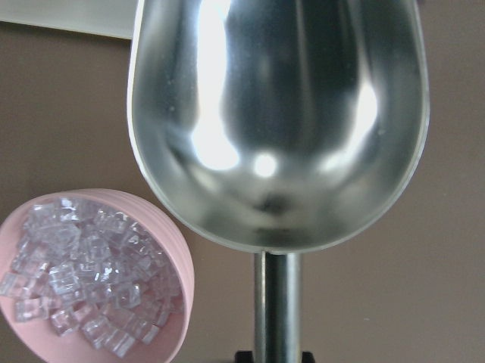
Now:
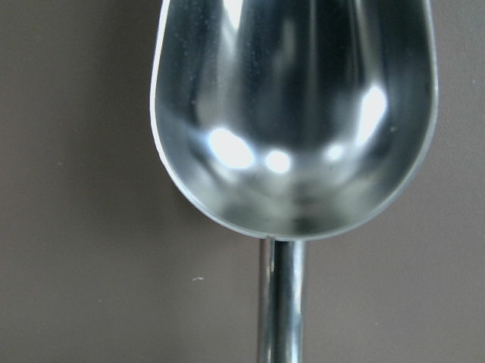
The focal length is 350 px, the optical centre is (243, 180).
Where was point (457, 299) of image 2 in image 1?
out of view
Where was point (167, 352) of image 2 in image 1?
[355, 348]
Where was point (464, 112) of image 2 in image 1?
out of view
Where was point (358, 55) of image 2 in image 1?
moved
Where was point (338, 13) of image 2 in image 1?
moved
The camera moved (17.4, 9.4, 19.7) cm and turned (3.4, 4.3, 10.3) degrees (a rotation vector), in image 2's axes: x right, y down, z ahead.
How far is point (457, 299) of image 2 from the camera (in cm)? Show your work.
In image 1: out of view, so can't triangulate
Depth by eye: about 17.6 cm
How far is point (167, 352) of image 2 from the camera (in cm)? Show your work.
In image 1: (355, 348)
Lens distortion: small
With the camera's turn undone = (355, 348) rotated by (-3.4, -4.3, -10.3) degrees = (359, 349)
Disparity in x = 359 - 167 = 192 px
Pixels from centre = 359 - 243 = 116 px
Depth = (focal length * move right - pixels from centre * move ahead) / disparity = (350 * 17.4 - 116 * 19.7) / 192 = (6090 - 2285.2) / 192 = 3804.8 / 192 = 19.8 cm
